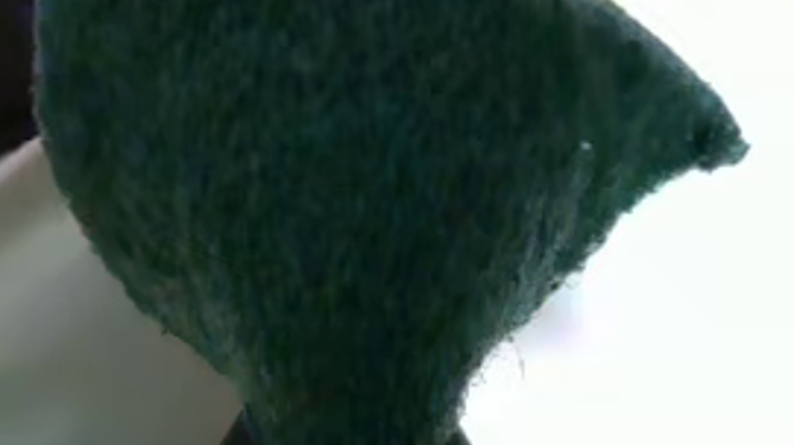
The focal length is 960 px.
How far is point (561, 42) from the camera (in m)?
0.075
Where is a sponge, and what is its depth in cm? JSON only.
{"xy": [338, 168], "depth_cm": 7.4}
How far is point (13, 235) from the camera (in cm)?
10.7
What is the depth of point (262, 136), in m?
0.074
